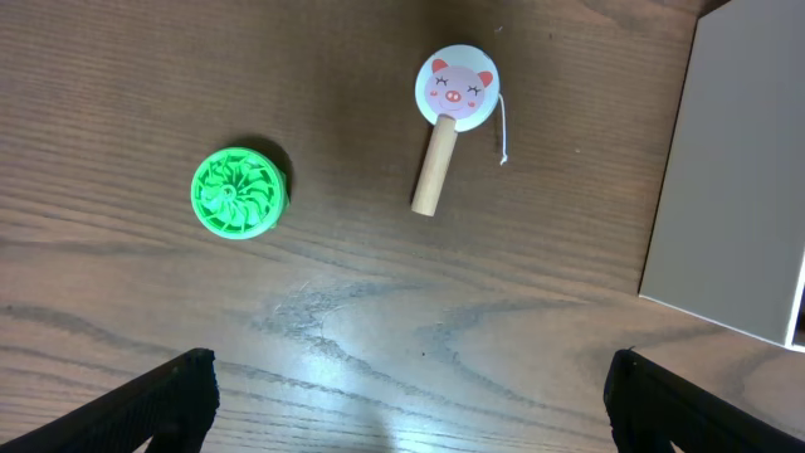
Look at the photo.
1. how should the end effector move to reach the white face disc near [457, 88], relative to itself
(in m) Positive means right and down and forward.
(0.030, -0.040, 0.178)
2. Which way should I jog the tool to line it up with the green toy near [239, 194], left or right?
left
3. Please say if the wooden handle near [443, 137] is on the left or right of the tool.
right
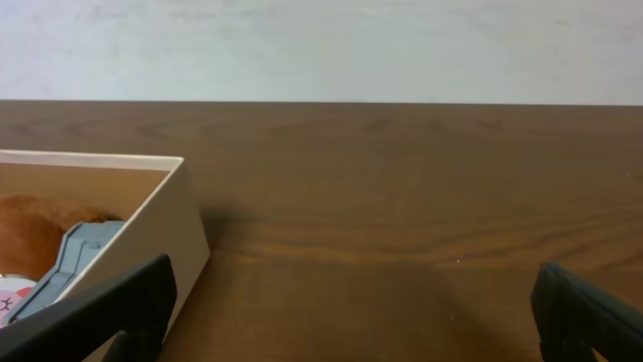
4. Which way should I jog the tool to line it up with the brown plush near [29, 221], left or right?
left
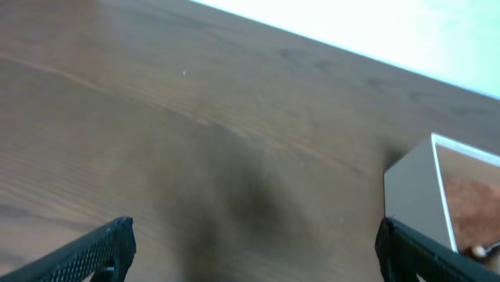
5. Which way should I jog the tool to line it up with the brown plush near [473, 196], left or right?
right
